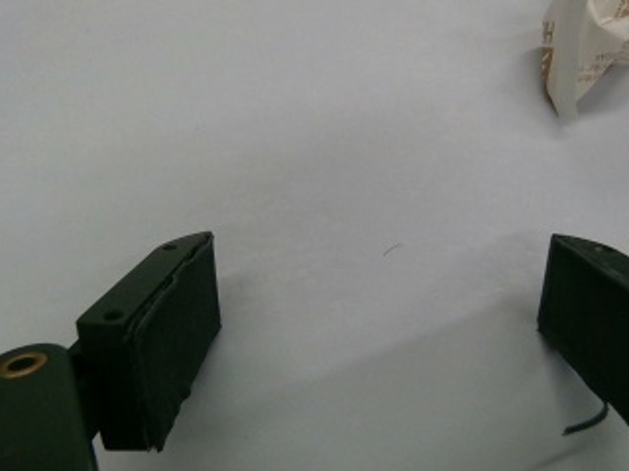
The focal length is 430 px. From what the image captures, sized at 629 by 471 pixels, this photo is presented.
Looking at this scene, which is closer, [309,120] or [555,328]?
[555,328]

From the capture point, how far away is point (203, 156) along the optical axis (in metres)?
0.13

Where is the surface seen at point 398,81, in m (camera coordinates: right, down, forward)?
(0.027, -0.050, 0.136)

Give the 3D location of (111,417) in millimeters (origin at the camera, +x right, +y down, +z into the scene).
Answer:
(-30, 27, 64)

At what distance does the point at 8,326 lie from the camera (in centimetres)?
10.7

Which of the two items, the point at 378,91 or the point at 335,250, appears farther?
the point at 378,91

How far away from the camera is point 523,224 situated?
0.364 feet

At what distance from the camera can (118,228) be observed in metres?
0.12

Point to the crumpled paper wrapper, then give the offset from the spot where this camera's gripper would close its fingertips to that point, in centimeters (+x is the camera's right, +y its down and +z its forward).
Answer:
(600, 44), offset (6.0, -5.9, -0.4)

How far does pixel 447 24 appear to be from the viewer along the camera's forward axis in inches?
5.82

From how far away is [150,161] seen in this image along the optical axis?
127mm

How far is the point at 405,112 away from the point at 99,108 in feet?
0.32

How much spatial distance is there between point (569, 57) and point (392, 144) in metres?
0.06

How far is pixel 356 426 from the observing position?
0.302 ft

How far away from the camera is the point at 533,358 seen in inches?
3.76

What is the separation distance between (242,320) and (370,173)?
0.05m

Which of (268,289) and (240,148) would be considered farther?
(240,148)
